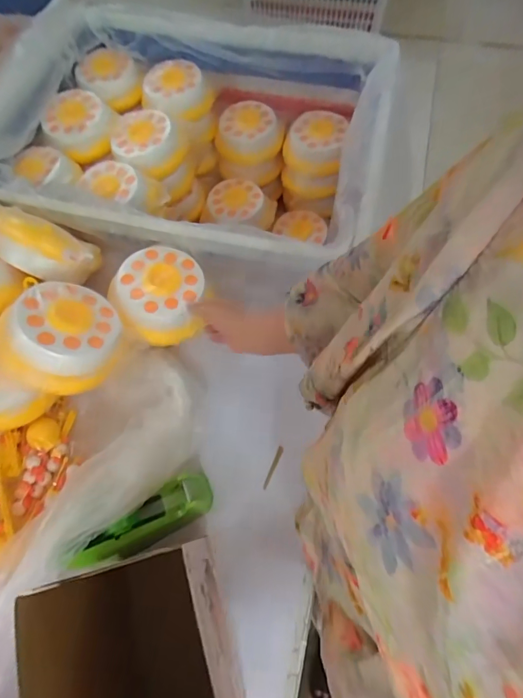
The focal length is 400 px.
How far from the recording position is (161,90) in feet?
2.988

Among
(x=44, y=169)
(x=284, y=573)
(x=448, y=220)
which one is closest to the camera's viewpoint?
(x=448, y=220)

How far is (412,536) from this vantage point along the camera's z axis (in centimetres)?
23.9

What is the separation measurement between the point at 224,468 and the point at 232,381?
136 mm

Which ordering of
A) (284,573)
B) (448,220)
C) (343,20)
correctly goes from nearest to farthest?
1. (448,220)
2. (284,573)
3. (343,20)

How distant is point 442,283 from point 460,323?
0.023 m

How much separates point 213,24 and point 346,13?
5.708ft

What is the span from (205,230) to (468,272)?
0.536 metres

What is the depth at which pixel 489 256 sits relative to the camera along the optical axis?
0.658 feet

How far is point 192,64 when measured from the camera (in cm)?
96.3

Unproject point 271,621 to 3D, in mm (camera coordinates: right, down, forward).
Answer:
(11, 368, 588)

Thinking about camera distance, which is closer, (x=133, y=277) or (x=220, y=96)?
(x=133, y=277)

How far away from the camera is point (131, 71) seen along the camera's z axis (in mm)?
958

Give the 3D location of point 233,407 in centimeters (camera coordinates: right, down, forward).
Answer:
(-4.5, 9.1, 65.1)

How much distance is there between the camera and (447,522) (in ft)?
0.719

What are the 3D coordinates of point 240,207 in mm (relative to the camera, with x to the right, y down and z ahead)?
(-55, -362, 1000)

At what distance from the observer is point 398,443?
0.791ft

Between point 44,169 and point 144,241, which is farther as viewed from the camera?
point 44,169

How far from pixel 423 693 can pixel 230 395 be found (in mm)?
441

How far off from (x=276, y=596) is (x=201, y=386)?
31.1cm

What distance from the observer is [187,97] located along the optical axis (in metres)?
0.965

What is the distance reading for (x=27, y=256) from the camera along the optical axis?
631 mm

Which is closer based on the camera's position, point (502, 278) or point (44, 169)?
point (502, 278)
